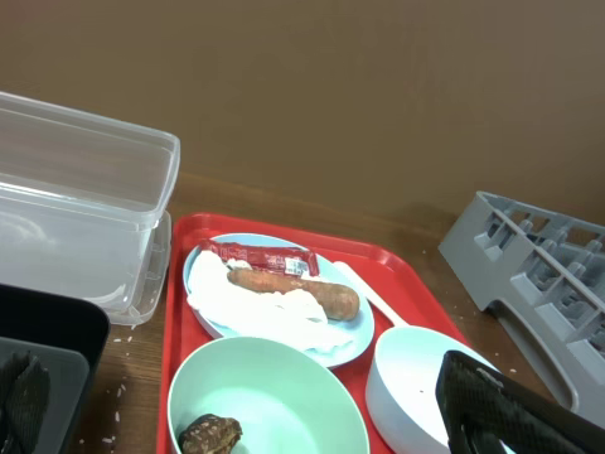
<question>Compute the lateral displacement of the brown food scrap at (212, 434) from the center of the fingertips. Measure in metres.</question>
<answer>Left: 0.017 m.</answer>
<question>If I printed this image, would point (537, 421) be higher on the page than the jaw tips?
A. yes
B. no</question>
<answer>B.</answer>
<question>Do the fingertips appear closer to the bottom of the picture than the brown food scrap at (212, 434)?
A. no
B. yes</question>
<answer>A.</answer>
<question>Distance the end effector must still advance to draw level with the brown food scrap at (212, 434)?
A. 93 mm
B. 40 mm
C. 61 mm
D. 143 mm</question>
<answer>A.</answer>
